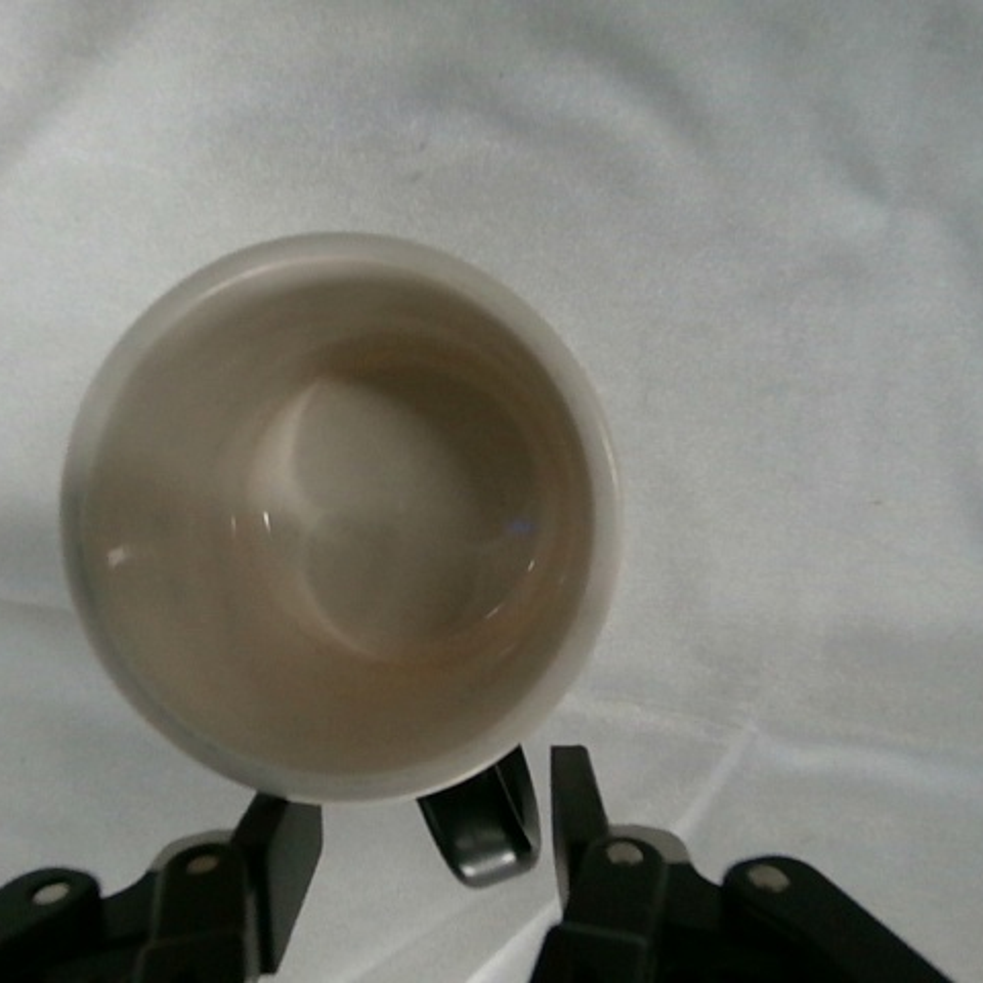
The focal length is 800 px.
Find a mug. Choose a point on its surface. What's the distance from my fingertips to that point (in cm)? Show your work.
Where the fingertips would meet: at (434, 783), depth ≈ 16.4 cm
Mug: at (338, 513), depth ≈ 20.3 cm
Forward = object depth - fingertip depth = 20.3 - 16.4 = 3.9 cm
Right of the fingertips ≈ -2.7 cm
Down from the fingertips ≈ -5.5 cm
Distance = √(forward² + right² + down²) = √(3.9² + (-2.7)² + (-5.5)²) = 7.3 cm
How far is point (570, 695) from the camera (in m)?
0.25
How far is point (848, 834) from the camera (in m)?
0.25
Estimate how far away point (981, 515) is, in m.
0.24
